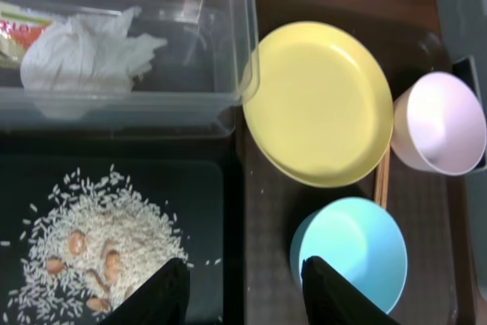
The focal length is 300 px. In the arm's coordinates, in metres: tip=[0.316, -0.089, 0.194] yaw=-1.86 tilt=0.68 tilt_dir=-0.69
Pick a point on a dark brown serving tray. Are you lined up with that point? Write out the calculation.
Dark brown serving tray: pixel (433, 309)
Where the gripper would land if lowered vertically: (177, 234)
Offset right in the picture ≈ 0.304 m
Offset up in the picture ≈ -0.092 m
Picture right, in the arm's axes = (cos(yaw), sin(yaw)) = (cos(-1.86), sin(-1.86)) = (-0.285, -0.958)
Picture up, in the arm's axes = (-sin(yaw), cos(yaw)) = (0.958, -0.285)
Move = offset right × picture right + offset up × picture up = 0.304 × (-0.285, -0.958) + (-0.092) × (0.958, -0.285) = (-0.175, -0.265) m
New position = tip + move = (0.316, -0.089) + (-0.175, -0.265) = (0.141, -0.354) m
Distance to move = √((-0.175)² + (-0.265)²) = 0.318 m
Lined up (within 0.02 m)? 0.318 ≥ 0.02, so no
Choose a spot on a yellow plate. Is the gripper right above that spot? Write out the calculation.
Yellow plate: pixel (318, 110)
Where the gripper would land if lowered vertically: (177, 234)
Offset right in the picture ≈ 0.152 m
Offset up in the picture ≈ 0.137 m
Picture right, in the arm's axes = (cos(yaw), sin(yaw)) = (cos(-1.86), sin(-1.86)) = (-0.285, -0.958)
Picture up, in the arm's axes = (-sin(yaw), cos(yaw)) = (0.958, -0.285)
Move = offset right × picture right + offset up × picture up = 0.152 × (-0.285, -0.958) + 0.137 × (0.958, -0.285) = (0.088, -0.185) m
New position = tip + move = (0.316, -0.089) + (0.088, -0.185) = (0.404, -0.274) m
Distance to move = √(0.088² + (-0.185)²) = 0.205 m
Lined up (within 0.02 m)? 0.205 ≥ 0.02, so no
